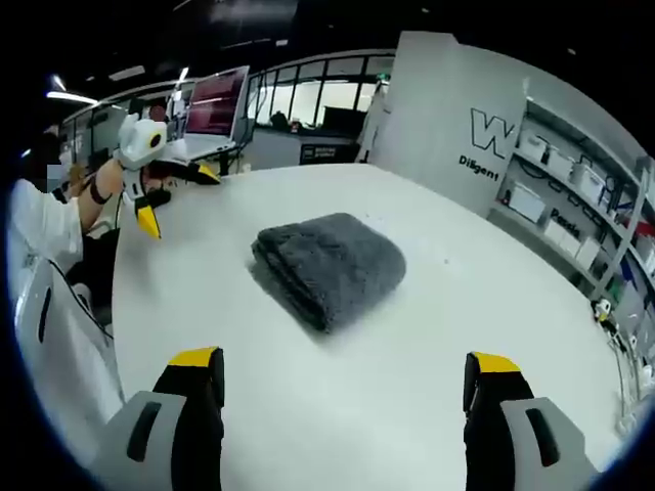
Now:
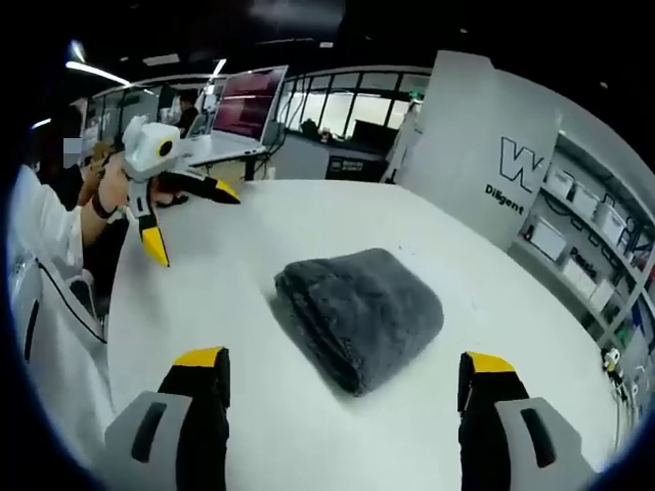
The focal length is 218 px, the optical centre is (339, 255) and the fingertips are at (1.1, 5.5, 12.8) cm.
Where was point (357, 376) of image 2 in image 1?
[323, 311]
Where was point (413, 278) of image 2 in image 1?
[373, 233]
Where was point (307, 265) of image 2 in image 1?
[276, 229]
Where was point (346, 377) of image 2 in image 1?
[317, 318]
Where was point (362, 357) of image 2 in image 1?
[325, 291]
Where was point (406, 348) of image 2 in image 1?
[368, 287]
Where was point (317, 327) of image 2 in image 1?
[288, 278]
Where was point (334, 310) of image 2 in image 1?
[299, 260]
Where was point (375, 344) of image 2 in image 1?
[336, 283]
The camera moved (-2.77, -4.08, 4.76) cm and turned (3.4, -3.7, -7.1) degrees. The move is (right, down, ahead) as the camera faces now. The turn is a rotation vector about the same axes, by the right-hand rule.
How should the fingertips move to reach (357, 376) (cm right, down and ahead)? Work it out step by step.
In image 1: (323, 311)
Lens distortion: too large to triangulate
Estimated depth: about 18.1 cm
Right of the camera: about 1.7 cm
Down from the camera: about 11.4 cm
From the fingertips = (right, down, depth) - fingertips = (1.7, 11.4, 18.1) - (1.1, 5.5, 12.8) = (0.6, 5.9, 5.3) cm
Would closing now pinch that exact spot? no
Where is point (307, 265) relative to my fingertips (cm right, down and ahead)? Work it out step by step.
In image 1: (276, 229)
Lens distortion: too large to triangulate
Estimated depth: about 26.4 cm
Right of the camera = (x - centre x) * depth / focal length = (307 - 339) * 26.4 / 218 = -3.9 cm
Down from the camera = (y - centre y) * depth / focal length = (265 - 255) * 26.4 / 218 = 1.2 cm
From the fingertips = (right, down, depth) - fingertips = (-3.9, 1.2, 26.4) - (1.1, 5.5, 12.8) = (-5.0, -4.3, 13.6) cm
Would closing now pinch that exact spot? no
